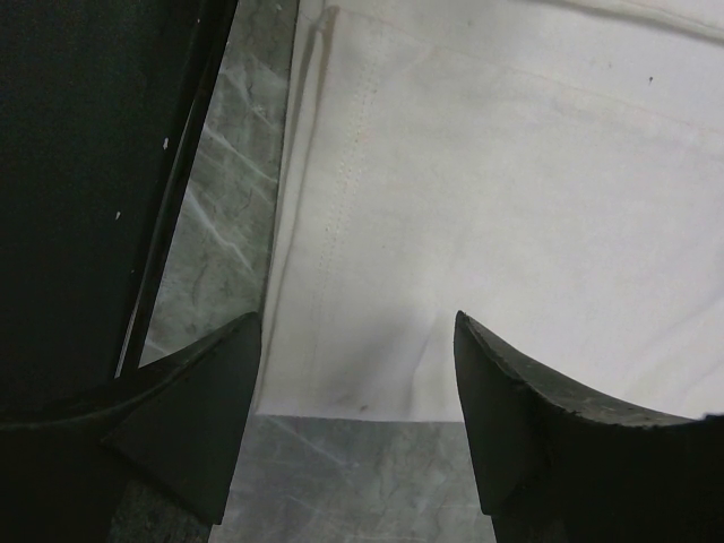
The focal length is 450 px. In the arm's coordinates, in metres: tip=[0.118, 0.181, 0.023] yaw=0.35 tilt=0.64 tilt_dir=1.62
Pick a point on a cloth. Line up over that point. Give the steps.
Cloth: pixel (501, 161)
Where the gripper would land: (347, 308)
Gap right in the picture ~ 0.057 m
Gap up in the picture ~ 0.052 m
Picture right, in the arm's axes = (cos(yaw), sin(yaw)) = (cos(0.35), sin(0.35)) = (0.939, 0.343)
Picture up, in the arm's axes = (-sin(yaw), cos(yaw)) = (-0.343, 0.939)
Move = gap right * picture right + gap up * picture up = 0.057 * (0.939, 0.343) + 0.052 * (-0.343, 0.939) = (0.036, 0.068) m
Goal = tip + move = (0.118, 0.181) + (0.036, 0.068) = (0.154, 0.249) m
Distance to move = sqrt(0.036**2 + 0.068**2) = 0.077 m
Lined up already (within 0.02 m)? 0.077 >= 0.02, so no
